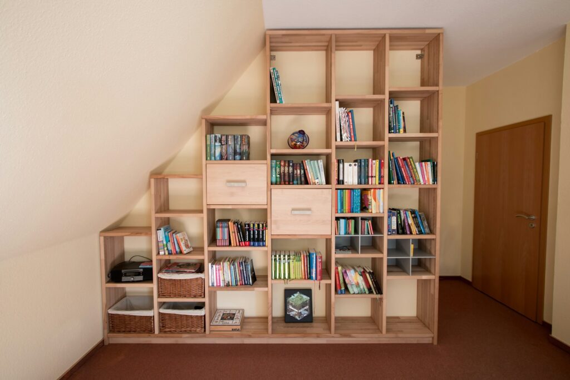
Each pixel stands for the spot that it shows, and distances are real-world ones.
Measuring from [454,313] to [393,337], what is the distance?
38.1 inches

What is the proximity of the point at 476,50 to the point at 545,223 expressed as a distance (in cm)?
180

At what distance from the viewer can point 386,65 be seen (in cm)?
202

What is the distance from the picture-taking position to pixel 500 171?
2795mm

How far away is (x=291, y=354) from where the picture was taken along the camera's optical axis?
201 centimetres

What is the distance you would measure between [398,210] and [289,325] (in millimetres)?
1447

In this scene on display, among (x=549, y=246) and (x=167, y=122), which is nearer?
(x=167, y=122)

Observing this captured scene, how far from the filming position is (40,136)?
1059mm

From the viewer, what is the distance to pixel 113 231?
2191mm

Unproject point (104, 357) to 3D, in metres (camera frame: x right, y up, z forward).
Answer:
(-1.47, -1.36, 1.98)

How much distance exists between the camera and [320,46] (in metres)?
2.25

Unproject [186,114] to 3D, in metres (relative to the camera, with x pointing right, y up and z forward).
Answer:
(-0.77, 0.59, 1.92)

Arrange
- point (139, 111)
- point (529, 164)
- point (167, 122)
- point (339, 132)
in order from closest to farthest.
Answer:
point (139, 111)
point (167, 122)
point (339, 132)
point (529, 164)

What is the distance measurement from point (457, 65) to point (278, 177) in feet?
7.76

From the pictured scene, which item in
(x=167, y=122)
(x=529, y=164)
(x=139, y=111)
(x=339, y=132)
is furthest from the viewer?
(x=529, y=164)

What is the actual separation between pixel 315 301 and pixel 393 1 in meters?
2.58

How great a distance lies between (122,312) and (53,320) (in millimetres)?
495

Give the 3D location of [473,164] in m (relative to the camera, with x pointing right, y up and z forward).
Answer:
(2.45, 0.33, 3.17)

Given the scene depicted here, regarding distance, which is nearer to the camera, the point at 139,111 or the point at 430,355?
the point at 139,111

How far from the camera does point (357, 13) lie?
1875mm

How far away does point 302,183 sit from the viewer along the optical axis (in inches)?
83.8

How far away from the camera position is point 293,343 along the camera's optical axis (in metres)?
2.13

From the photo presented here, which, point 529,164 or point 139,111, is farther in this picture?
point 529,164
